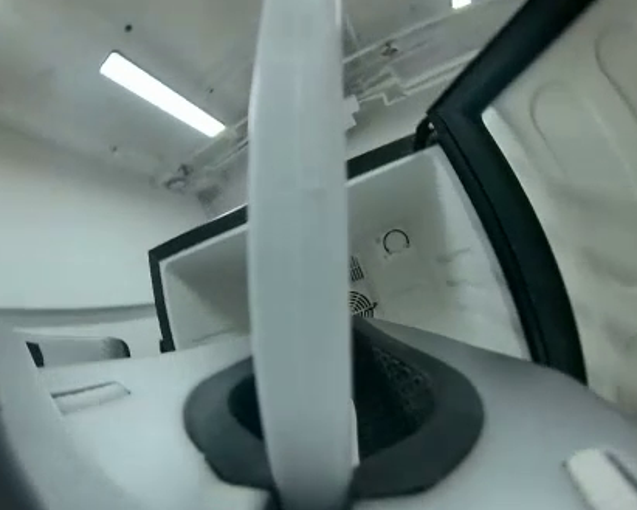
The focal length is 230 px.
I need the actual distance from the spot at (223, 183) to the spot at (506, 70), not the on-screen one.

Approx. 396 cm.

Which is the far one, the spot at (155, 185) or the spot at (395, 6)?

The spot at (155, 185).

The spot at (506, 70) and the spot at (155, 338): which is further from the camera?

The spot at (155, 338).

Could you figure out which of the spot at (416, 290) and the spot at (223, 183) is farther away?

The spot at (223, 183).

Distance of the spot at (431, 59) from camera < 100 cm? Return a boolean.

False

